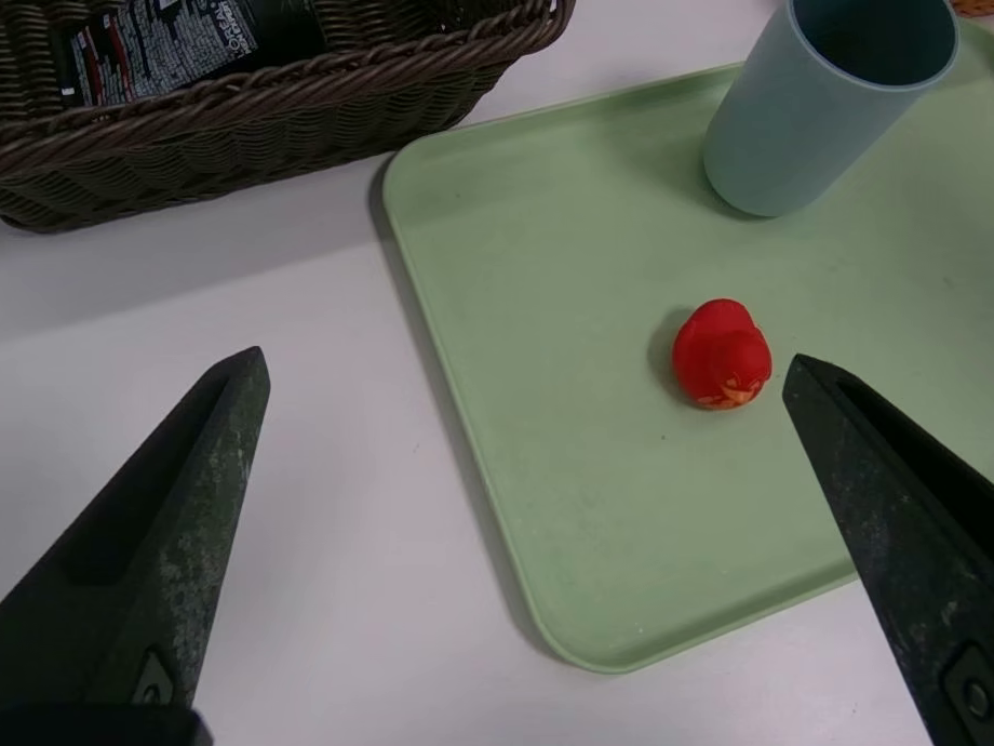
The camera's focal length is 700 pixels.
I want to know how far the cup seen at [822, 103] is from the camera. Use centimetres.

roughly 28.0 centimetres

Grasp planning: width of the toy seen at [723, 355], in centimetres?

roughly 4.2 centimetres

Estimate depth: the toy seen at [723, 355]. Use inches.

roughly 11.8 inches

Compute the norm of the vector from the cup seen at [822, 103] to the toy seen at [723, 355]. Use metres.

roughly 0.108 metres

